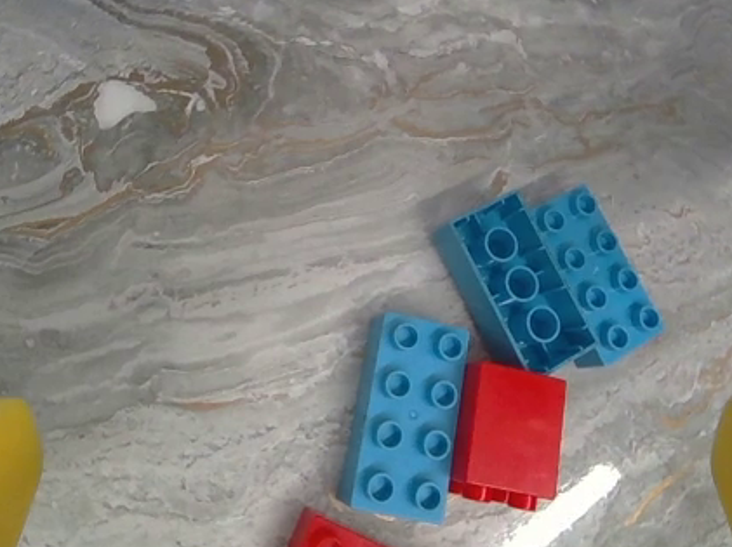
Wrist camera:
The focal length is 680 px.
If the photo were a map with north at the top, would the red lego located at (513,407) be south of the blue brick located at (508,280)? yes
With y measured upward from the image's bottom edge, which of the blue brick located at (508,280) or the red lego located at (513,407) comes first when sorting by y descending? the blue brick
